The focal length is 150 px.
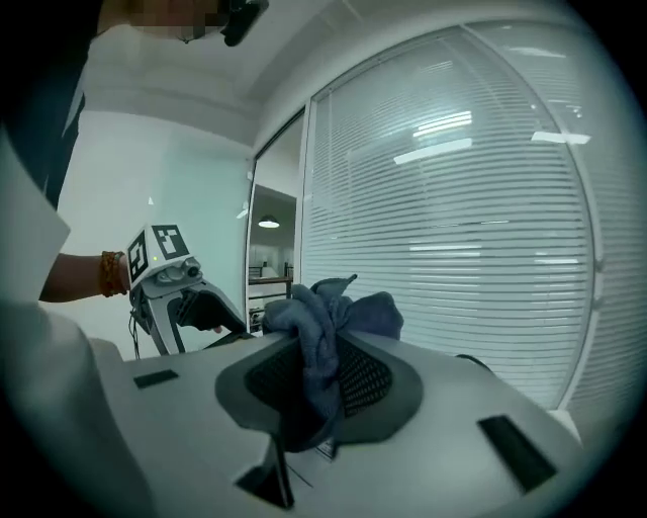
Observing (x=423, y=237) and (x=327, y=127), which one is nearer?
(x=423, y=237)

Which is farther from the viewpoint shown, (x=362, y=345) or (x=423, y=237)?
(x=423, y=237)

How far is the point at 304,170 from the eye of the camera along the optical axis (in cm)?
80.8

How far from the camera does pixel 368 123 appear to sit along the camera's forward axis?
56.0cm

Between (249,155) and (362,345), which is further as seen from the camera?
(249,155)

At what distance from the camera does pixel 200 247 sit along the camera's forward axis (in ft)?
3.63

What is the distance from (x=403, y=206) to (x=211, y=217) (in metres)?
1.50

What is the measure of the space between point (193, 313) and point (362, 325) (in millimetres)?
268

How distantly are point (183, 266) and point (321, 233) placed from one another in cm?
57.3

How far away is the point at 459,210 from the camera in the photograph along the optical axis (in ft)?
1.11

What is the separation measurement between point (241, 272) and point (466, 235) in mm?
1605

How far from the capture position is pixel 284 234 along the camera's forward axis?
3602 millimetres

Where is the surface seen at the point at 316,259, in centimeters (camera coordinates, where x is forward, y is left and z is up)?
(70.4, 3.8, -1.3)

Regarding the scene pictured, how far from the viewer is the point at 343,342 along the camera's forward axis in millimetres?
94

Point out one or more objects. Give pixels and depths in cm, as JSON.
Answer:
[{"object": "cloth", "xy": [324, 333], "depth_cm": 10.1}]

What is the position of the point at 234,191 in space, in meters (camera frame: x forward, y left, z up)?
(1.340, 0.922, 0.659)

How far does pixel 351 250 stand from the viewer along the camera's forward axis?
0.59m

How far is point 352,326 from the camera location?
0.354ft
